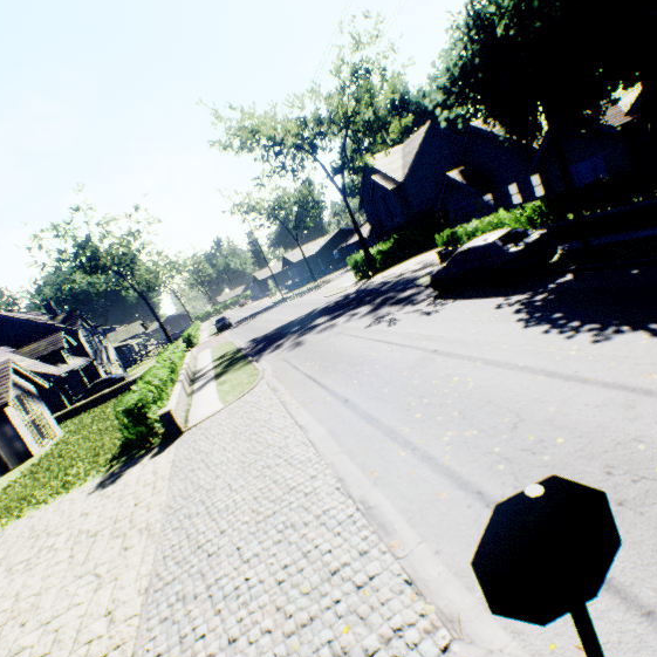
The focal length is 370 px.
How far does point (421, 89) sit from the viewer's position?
68964mm

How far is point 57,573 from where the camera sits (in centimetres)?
703

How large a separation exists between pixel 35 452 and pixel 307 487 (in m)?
21.2

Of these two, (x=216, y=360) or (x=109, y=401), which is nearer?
(x=216, y=360)

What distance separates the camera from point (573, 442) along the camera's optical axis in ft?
15.5

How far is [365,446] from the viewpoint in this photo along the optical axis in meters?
6.67

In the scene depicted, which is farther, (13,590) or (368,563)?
(13,590)

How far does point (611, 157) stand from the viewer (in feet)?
66.5

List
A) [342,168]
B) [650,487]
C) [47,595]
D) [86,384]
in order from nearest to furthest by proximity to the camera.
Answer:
[650,487], [47,595], [342,168], [86,384]

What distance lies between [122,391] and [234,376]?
17644mm

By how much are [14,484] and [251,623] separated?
17351 mm

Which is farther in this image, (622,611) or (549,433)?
(549,433)

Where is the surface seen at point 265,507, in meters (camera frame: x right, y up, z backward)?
(-1.04, -2.94, -6.08)

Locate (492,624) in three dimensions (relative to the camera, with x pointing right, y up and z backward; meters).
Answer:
(1.38, -2.50, -3.14)

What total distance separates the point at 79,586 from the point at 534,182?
42738mm

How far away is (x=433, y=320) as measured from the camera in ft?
40.8

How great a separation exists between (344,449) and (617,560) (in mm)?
4270

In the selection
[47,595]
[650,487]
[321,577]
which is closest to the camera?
[650,487]

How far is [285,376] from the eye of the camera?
13605 mm

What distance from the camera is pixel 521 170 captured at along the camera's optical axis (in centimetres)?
2649

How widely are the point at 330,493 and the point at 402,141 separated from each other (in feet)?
247

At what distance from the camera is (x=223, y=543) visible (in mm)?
5669

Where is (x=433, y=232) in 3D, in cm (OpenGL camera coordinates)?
(1008, 918, -3626)
